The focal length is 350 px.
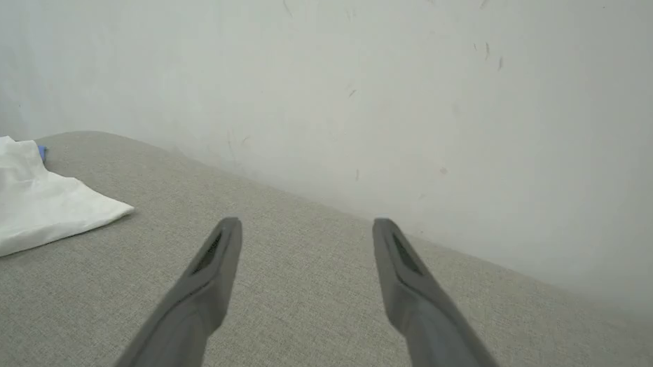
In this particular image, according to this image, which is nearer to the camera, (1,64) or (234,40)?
(234,40)

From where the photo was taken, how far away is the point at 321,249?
0.36 metres

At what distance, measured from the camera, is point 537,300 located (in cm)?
34.8

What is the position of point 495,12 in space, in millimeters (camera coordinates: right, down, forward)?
(188, -192, 392)

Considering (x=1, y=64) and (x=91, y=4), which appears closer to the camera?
(x=91, y=4)

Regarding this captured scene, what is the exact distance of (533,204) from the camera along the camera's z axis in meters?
0.46

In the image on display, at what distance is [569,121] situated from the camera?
405 millimetres

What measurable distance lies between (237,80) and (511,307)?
0.51m

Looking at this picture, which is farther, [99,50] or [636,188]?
[99,50]

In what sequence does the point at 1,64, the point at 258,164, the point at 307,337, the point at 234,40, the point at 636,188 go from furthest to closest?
the point at 1,64 > the point at 258,164 > the point at 234,40 > the point at 636,188 > the point at 307,337

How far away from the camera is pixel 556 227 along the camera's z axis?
46.1 cm

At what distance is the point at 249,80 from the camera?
578 millimetres

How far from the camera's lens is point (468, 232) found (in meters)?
0.52

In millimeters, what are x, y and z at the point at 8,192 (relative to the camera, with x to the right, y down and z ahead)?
(-352, 10, 355)

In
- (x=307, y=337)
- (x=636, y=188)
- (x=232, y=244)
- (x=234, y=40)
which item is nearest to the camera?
(x=232, y=244)

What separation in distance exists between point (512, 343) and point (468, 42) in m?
0.33

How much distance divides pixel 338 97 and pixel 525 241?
0.33 m

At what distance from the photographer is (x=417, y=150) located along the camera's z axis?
1.643 feet

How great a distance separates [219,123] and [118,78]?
0.948ft

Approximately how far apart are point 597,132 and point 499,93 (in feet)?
0.37

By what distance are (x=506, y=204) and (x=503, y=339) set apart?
0.23 meters

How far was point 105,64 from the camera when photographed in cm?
72.9

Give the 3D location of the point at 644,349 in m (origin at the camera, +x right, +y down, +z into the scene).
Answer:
(0.283, 0.148, 0.309)
